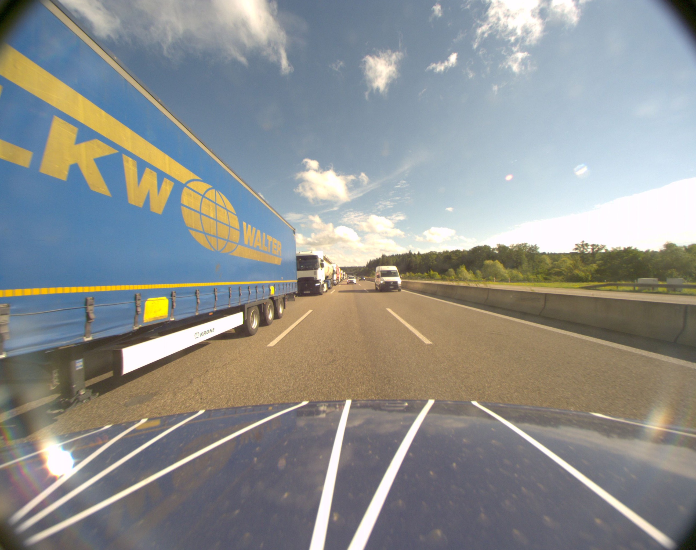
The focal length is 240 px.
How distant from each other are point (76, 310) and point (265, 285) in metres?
5.21

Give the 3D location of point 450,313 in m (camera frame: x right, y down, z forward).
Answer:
(4.20, 1.47, 10.18)

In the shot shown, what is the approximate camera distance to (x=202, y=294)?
442 centimetres

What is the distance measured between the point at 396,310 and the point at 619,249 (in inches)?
2828

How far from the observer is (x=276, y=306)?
8887mm

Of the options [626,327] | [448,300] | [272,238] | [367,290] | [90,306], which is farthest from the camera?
[367,290]

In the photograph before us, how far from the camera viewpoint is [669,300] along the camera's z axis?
14.1 meters

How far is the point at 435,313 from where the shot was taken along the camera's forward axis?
10025 mm

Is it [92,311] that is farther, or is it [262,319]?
[262,319]

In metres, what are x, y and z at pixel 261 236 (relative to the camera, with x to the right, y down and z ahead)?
(-2.71, -1.28, 7.55)

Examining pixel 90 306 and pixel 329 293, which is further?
pixel 329 293

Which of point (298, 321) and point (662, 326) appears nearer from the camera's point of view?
point (662, 326)

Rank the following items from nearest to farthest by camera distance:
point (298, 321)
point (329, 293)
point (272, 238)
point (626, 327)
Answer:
point (626, 327) → point (272, 238) → point (298, 321) → point (329, 293)

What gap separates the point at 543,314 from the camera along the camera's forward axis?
8.38 meters

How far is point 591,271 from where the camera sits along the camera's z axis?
5311cm

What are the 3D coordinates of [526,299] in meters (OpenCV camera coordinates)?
(6.78, 0.83, 9.34)

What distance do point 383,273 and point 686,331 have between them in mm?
20971

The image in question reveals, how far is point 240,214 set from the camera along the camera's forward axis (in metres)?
5.96

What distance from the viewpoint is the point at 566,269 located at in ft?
216

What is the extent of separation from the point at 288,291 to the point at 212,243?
578cm

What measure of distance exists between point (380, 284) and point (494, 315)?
1524 centimetres

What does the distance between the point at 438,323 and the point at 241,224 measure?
6.66 metres

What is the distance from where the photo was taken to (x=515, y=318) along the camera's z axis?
28.1ft
